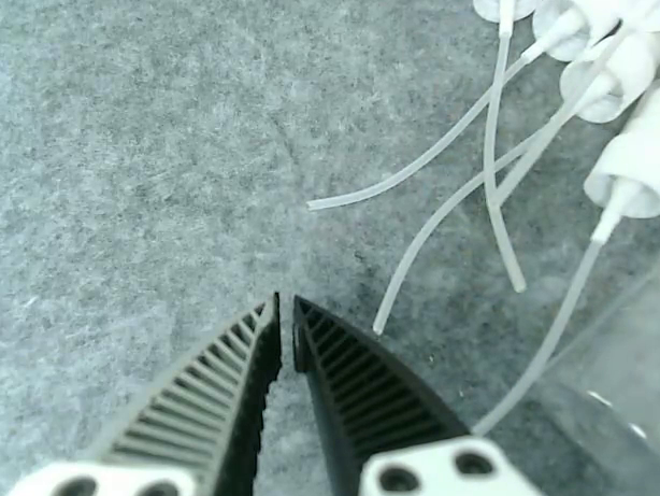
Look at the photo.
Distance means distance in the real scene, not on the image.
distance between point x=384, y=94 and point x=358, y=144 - 2.3 cm
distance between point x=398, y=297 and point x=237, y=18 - 13.2 cm
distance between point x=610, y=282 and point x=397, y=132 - 9.2 cm
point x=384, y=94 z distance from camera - 19.0 cm
